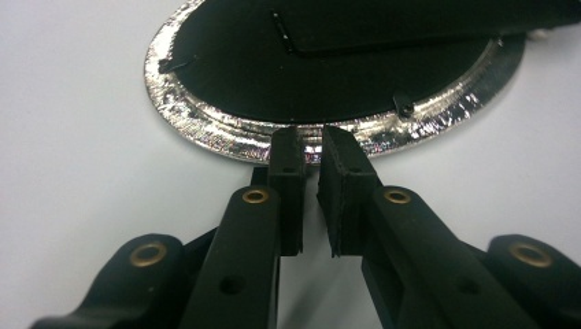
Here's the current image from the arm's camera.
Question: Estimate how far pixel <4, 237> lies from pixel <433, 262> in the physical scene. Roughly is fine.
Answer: 15 centimetres

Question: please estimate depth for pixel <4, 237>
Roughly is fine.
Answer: 11 centimetres

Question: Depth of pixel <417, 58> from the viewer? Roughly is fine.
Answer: 12 centimetres

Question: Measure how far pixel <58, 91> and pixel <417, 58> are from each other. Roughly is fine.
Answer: 17 centimetres

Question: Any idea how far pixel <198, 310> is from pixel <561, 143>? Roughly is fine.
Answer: 15 centimetres

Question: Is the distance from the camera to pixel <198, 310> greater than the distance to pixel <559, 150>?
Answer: nope

